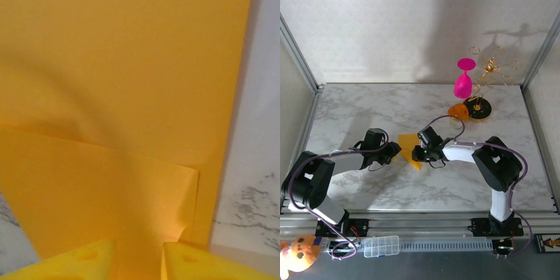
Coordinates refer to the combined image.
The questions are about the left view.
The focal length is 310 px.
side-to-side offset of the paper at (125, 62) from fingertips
Left by 0.2 inches.
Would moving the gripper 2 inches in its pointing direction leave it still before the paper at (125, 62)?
Nope.
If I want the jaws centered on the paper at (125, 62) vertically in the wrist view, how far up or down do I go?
Up by 2.1 inches.
